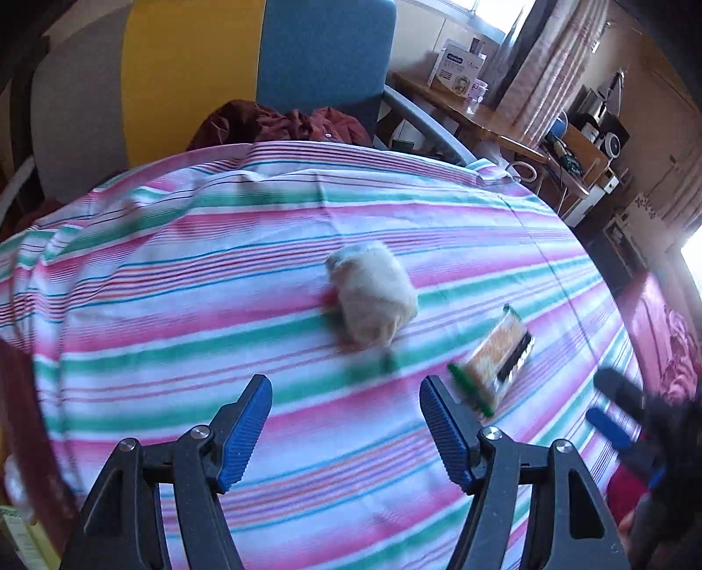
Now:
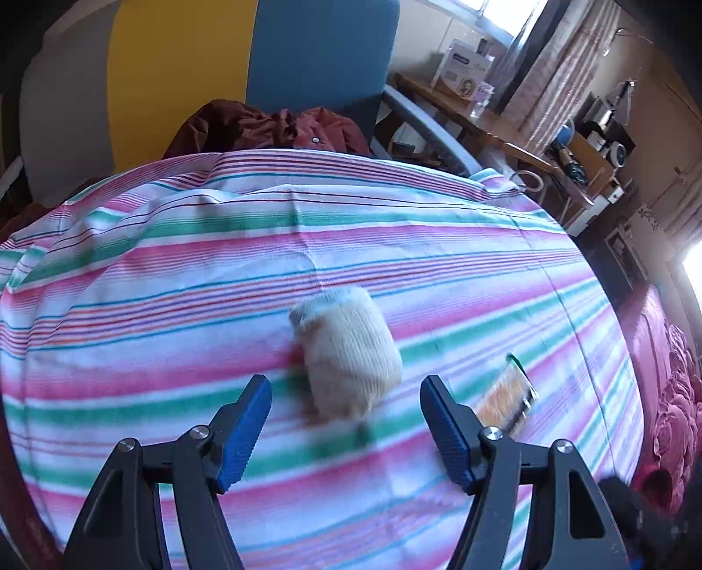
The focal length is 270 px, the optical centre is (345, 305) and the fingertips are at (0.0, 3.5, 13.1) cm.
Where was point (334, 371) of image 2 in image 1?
[365, 299]
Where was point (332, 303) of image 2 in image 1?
[360, 250]
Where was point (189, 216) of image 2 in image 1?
[232, 191]
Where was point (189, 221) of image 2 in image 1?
[232, 195]
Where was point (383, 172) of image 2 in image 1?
[389, 161]
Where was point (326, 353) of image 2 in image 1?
[358, 285]
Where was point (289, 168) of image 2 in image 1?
[311, 156]
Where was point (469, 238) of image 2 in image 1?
[466, 215]
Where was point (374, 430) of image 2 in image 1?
[398, 359]
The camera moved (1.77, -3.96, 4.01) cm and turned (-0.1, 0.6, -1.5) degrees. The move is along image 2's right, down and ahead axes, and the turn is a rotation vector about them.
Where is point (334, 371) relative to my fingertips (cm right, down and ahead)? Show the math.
Same point in image 1: (365, 299)
Lens distortion: small
With the camera's turn undone = (365, 299) rotated by (0.1, -0.6, 1.5) degrees = (362, 299)
Shift in y = 299 − 371 = -72 px
Pixels from centre = 299 − 305 = -6 px
Depth = (focal length × move down − pixels from centre × move ahead) ÷ shift = (270 × (-3.96) − (-6) × 4.01) ÷ (-72) = (-1069.2 − (-24.06)) ÷ (-72) = -1045.14 ÷ (-72) = 14.5 cm
Right of the camera = (x − centre x) × depth ÷ focal length = (334 − 345) × 14.5 ÷ 270 = -0.6 cm
Down from the camera = (y − centre y) × depth ÷ focal length = (371 − 305) × 14.5 ÷ 270 = 3.5 cm
Offset = (right, down, depth) − fingertips = (-0.6, 3.5, 14.5) − (0.0, 3.5, 13.1) = (-0.6, 0.0, 1.4) cm
Between the fingers? maybe
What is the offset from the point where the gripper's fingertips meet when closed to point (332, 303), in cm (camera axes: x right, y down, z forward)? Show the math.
Same point in image 1: (360, 250)
Lens distortion: small
With the camera's turn undone = (360, 250) rotated by (0.1, -0.6, 1.5) degrees = (359, 250)
Shift in y = 250 − 303 = -53 px
Pixels from centre = 250 − 305 = -55 px
Depth = (focal length × move down − pixels from centre × move ahead) ÷ shift = (270 × (-3.96) − (-55) × 4.01) ÷ (-53) = (-1069.2 − (-220.55)) ÷ (-53) = -848.65 ÷ (-53) = 16.0 cm
Right of the camera = (x − centre x) × depth ÷ focal length = (332 − 345) × 16.0 ÷ 270 = -0.8 cm
Down from the camera = (y − centre y) × depth ÷ focal length = (303 − 305) × 16.0 ÷ 270 = -0.1 cm
Offset = (right, down, depth) − fingertips = (-0.8, -0.1, 16.0) − (0.0, 3.5, 13.1) = (-0.8, -3.6, 2.9) cm
Between the fingers? no
